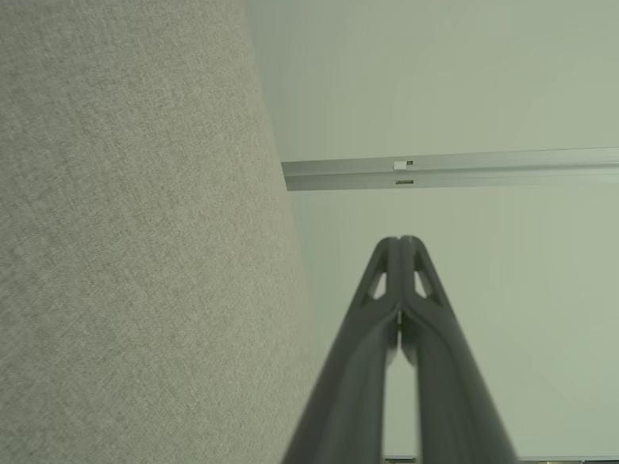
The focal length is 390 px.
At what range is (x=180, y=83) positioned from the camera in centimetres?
25.0

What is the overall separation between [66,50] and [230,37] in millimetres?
173

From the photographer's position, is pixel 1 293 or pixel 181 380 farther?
pixel 181 380

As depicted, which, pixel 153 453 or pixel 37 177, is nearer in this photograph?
pixel 37 177

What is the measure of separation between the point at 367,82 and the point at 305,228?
0.34m

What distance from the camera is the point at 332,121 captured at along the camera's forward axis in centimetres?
70.1

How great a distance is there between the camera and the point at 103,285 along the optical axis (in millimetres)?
193

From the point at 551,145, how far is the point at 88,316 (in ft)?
2.33

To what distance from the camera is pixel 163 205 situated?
0.23 m

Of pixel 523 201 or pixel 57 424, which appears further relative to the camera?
pixel 523 201

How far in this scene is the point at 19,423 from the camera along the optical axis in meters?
0.16

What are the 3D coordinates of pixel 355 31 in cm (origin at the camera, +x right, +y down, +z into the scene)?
(7.5, -32.5, 61.1)

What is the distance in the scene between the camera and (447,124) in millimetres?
649

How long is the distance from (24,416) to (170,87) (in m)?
0.17

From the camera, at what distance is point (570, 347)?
2.792 feet

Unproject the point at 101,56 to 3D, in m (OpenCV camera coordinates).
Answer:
(-0.094, -0.080, 0.192)

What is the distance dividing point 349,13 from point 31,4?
53.8 centimetres

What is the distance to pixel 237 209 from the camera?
31.7 cm

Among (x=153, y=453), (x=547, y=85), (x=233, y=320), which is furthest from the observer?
(x=547, y=85)

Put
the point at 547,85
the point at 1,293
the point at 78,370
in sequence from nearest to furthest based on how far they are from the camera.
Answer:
the point at 1,293 < the point at 78,370 < the point at 547,85

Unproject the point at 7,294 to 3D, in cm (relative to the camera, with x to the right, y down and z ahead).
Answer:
(-10.5, 2.2, 15.4)

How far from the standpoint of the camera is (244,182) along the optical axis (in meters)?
0.33

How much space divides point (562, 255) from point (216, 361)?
0.75 meters
